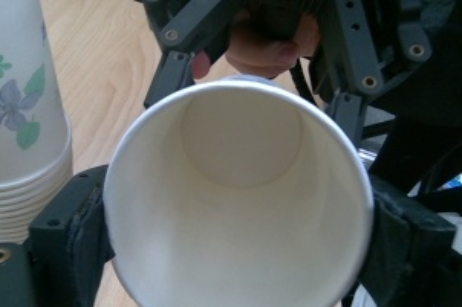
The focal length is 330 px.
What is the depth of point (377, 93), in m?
0.126
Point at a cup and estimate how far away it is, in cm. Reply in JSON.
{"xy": [239, 202], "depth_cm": 14.6}
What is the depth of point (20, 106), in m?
0.131
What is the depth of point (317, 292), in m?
0.088
